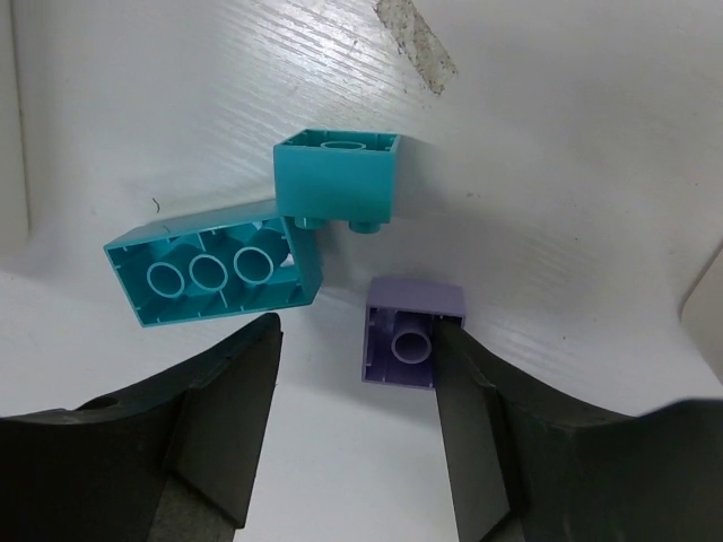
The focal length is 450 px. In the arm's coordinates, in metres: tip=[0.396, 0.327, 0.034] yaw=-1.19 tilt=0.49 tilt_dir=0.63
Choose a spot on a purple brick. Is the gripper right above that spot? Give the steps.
Purple brick: pixel (402, 305)
Going straight down, the gripper lands at: (362, 301)
Error right in the image ≈ 0.016 m
Error up in the image ≈ 0.011 m
Image right, in the arm's axes = (cos(yaw), sin(yaw)) = (cos(-1.19), sin(-1.19)) = (0.372, -0.928)
Image up, in the arm's axes = (-sin(yaw), cos(yaw)) = (0.928, 0.372)
Move = error right * image right + error up * image up = 0.016 * (0.372, -0.928) + 0.011 * (0.928, 0.372) = (0.016, -0.011) m
New position = tip + move = (0.396, 0.327) + (0.016, -0.011) = (0.412, 0.316) m
Length of the move = sqrt(0.016^2 + (-0.011)^2) = 0.019 m
Lined up (within 0.02 m)? 0.019 < 0.02, so yes
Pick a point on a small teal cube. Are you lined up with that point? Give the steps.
Small teal cube: pixel (334, 175)
Going straight down, the gripper lands at: (362, 301)
Error right in the image ≈ -0.002 m
Error up in the image ≈ 0.052 m
Image right, in the arm's axes = (cos(yaw), sin(yaw)) = (cos(-1.19), sin(-1.19)) = (0.372, -0.928)
Image up, in the arm's axes = (-sin(yaw), cos(yaw)) = (0.928, 0.372)
Move = error right * image right + error up * image up = -0.002 * (0.372, -0.928) + 0.052 * (0.928, 0.372) = (0.048, 0.021) m
New position = tip + move = (0.396, 0.327) + (0.048, 0.021) = (0.444, 0.348) m
Length of the move = sqrt(0.048^2 + 0.021^2) = 0.052 m
Lined up (within 0.02 m)? 0.052 >= 0.02, so no
